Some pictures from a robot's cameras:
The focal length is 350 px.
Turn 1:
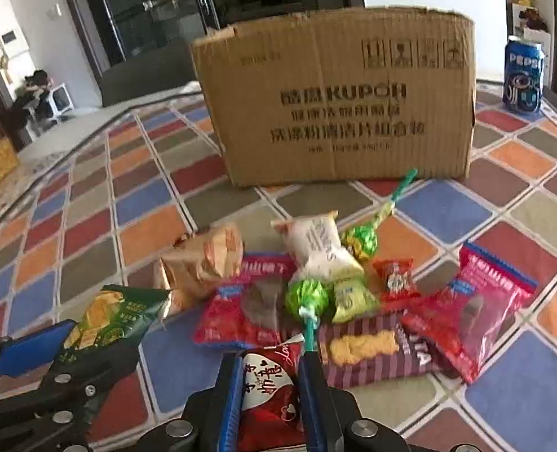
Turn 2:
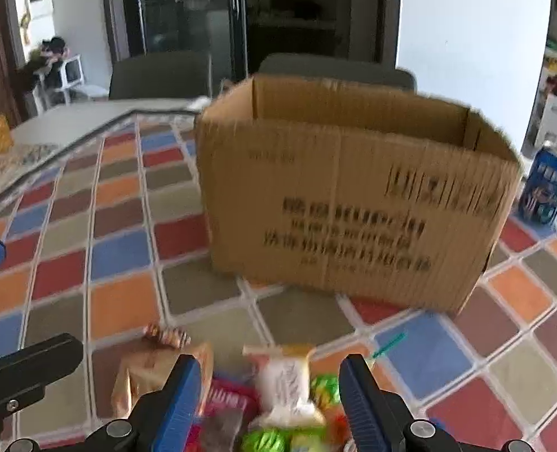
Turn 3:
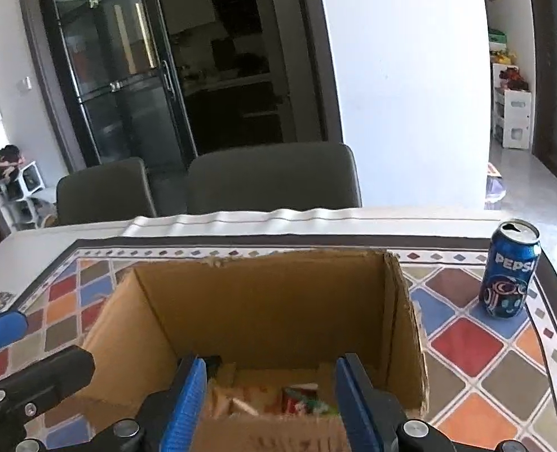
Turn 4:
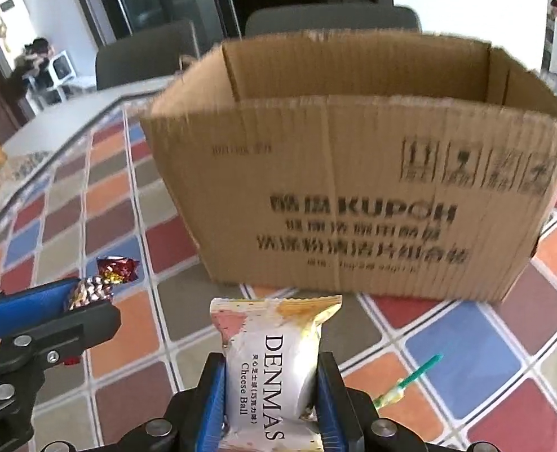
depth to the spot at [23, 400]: 69 mm.
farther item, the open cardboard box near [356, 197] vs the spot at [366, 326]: The spot at [366, 326].
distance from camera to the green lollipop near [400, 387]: 162 mm.
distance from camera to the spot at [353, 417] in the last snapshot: 76 mm.
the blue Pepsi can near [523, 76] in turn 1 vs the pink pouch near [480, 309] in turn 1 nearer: The pink pouch.
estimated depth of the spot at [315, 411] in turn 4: 98 mm.
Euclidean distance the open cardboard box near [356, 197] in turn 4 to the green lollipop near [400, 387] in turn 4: 104 mm.
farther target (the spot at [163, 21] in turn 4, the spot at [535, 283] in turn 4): The spot at [163, 21] in turn 4.
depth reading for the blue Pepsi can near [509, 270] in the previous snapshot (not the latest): 315 mm.
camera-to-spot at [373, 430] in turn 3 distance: 75 mm.
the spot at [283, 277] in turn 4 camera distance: 246 mm.
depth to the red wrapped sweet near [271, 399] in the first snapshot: 94 mm.
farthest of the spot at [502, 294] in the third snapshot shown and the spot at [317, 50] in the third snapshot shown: The spot at [317, 50] in the third snapshot shown.
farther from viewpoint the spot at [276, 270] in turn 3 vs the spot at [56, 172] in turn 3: The spot at [56, 172] in turn 3.
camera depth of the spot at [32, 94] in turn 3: 1560 mm.
